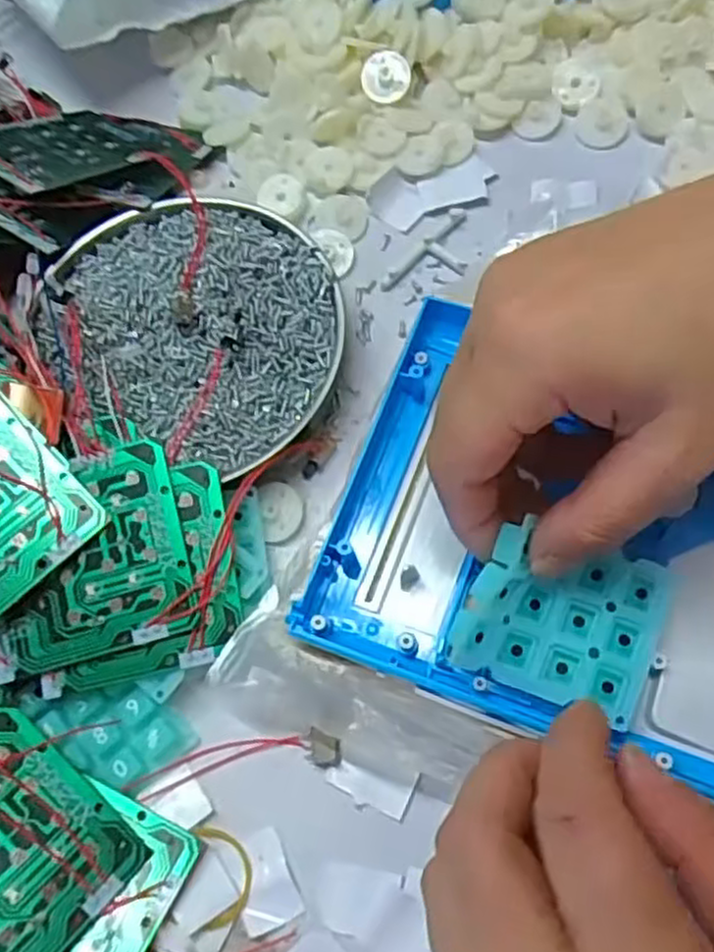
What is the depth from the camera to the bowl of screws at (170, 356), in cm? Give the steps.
Edges: (48, 287), (341, 287)
Physical span across the view ≈ 12.1 cm
Span in the image = 341 - 48 = 293 px
Focal length ≈ 760 px
Distance = focal length · physical span / span in the image = 760 · 12.1 / 293 = 31.4 cm
